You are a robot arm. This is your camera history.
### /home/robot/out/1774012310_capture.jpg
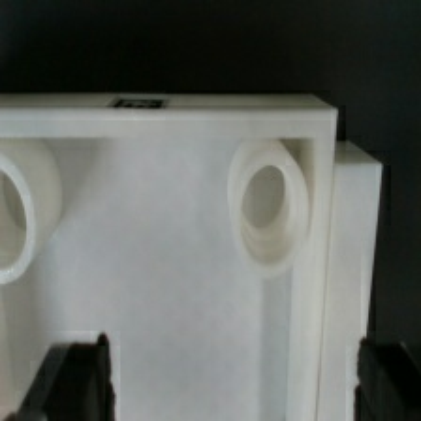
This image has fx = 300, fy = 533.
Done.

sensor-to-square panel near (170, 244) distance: 16 centimetres
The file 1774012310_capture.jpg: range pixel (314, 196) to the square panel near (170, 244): 7 centimetres
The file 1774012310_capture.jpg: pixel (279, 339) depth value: 17 centimetres
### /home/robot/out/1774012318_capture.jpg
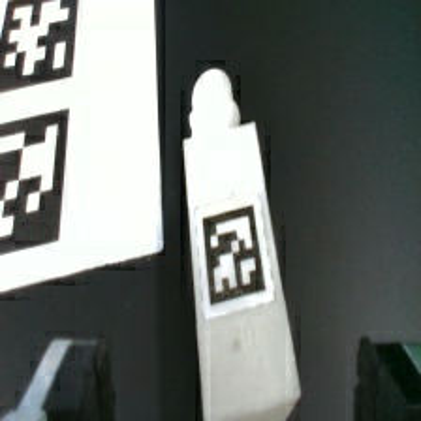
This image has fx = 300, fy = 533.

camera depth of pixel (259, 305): 10 centimetres
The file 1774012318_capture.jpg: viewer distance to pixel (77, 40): 19 centimetres
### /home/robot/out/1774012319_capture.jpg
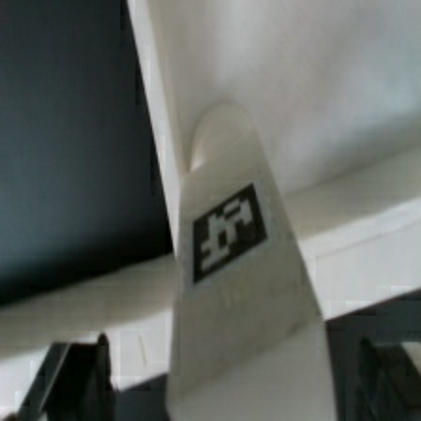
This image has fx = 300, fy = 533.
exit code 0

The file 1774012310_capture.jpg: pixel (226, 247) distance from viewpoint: 16 centimetres
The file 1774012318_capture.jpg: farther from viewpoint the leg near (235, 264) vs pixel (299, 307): Pixel (299, 307)
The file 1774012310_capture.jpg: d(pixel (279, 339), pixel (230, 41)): 10 centimetres
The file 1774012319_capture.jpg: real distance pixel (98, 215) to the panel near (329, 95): 12 centimetres
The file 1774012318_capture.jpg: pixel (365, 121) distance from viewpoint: 16 centimetres
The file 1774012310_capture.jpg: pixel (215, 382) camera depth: 17 centimetres
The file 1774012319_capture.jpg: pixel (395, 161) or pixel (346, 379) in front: Pixel (395, 161)
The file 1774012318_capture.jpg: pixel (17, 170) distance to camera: 16 centimetres
